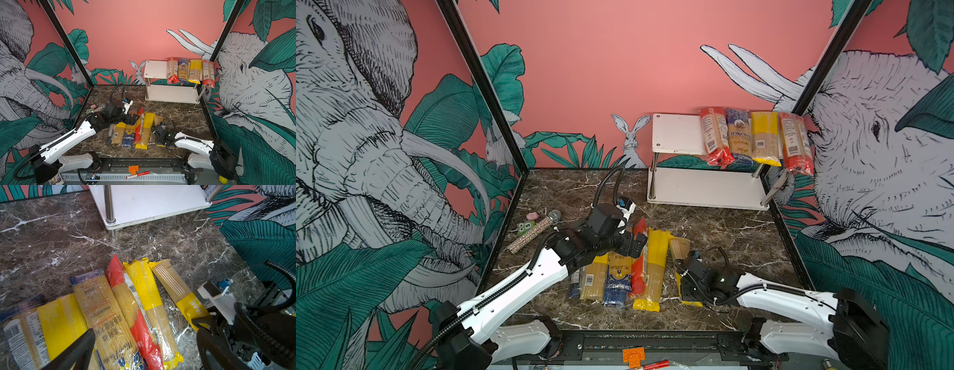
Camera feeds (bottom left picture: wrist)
How much do the fingers need to go left or right to get in line with the red pack at <115, 271>?
A. right by 7.5 centimeters
B. left by 7.5 centimeters
B
How far must the end effector move forward until its tips are level with the red pack at <115, 271>?
A. 18.6 centimeters
B. 37.8 centimeters
A
